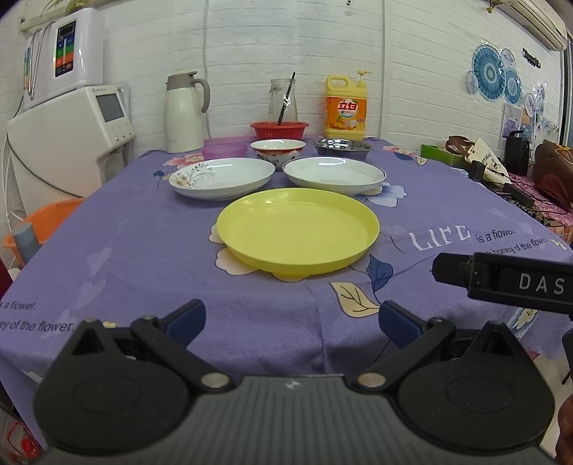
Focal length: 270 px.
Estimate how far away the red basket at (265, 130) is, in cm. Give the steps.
Physical span ≈ 14.7 cm
Edge pixels: (255, 130), (304, 130)
Span in pixels = 304 - 255 = 49 px
Depth = focal length * physical span / span in pixels = 270 * 14.7 / 49 = 81.0 cm
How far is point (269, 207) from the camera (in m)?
0.355
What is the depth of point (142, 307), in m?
0.194
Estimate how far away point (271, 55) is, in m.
0.768
